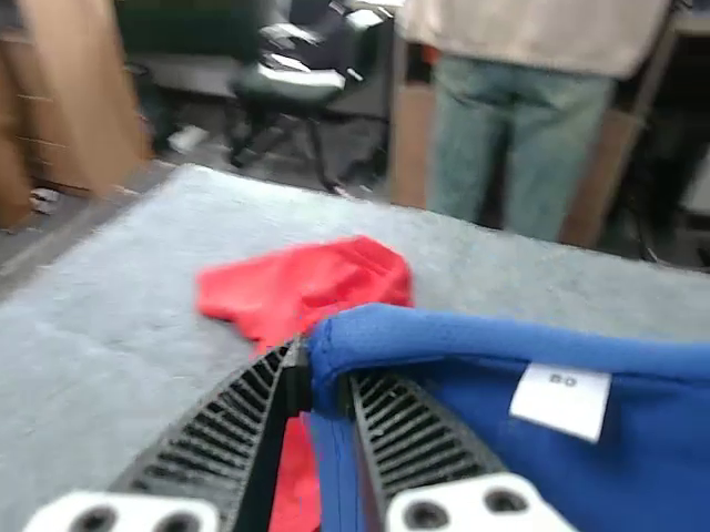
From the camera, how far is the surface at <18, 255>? 1.826 m
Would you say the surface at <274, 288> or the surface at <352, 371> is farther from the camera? the surface at <274, 288>
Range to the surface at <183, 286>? 0.535 m
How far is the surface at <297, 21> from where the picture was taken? 1.975 m
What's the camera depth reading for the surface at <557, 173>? 1.043 m
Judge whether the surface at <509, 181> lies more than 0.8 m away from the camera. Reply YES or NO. YES
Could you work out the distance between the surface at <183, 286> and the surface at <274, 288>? 0.113 m
